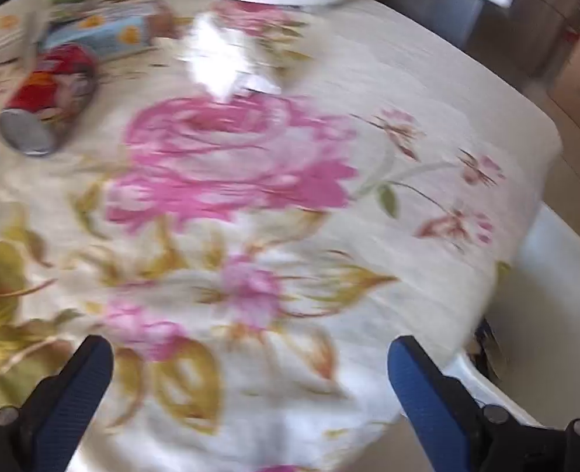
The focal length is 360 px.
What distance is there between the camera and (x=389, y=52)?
12.92 inches

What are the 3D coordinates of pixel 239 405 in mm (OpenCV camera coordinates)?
(-22, 80, 156)

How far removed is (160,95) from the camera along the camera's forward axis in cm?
25.0

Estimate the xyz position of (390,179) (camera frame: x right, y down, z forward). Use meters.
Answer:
(0.068, -0.037, 0.233)

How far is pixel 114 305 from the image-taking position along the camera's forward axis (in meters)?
0.171

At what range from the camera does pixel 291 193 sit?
0.709 ft

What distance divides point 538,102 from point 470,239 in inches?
43.16

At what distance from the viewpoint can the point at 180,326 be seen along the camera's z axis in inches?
6.75

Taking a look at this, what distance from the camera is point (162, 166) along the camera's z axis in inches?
8.52

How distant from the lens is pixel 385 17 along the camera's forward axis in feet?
1.246

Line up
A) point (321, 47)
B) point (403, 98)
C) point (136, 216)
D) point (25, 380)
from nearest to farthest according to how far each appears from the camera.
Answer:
point (25, 380)
point (136, 216)
point (403, 98)
point (321, 47)

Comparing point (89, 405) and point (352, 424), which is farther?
point (352, 424)

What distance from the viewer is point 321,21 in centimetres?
34.5

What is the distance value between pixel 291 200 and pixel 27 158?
0.643 ft

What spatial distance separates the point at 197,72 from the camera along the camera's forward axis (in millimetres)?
234

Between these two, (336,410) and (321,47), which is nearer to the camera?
(336,410)

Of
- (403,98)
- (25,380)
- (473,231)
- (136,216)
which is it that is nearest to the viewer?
(25,380)

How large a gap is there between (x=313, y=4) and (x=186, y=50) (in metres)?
0.192

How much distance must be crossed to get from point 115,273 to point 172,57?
20.5 cm

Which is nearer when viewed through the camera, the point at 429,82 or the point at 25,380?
the point at 25,380

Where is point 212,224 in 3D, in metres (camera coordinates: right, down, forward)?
(-0.044, -0.006, 0.201)

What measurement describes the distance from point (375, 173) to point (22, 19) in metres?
0.355

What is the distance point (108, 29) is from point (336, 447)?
13.55 inches
